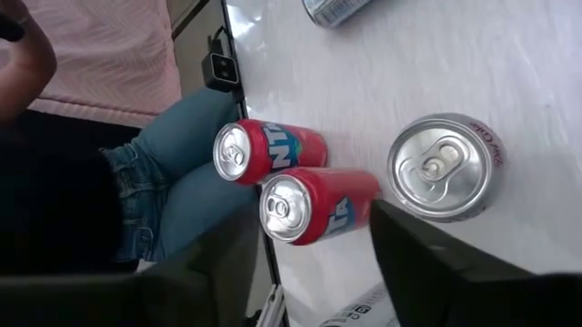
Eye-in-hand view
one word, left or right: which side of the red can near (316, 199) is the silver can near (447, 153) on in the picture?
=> right
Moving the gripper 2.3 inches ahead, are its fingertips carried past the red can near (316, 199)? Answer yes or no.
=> no
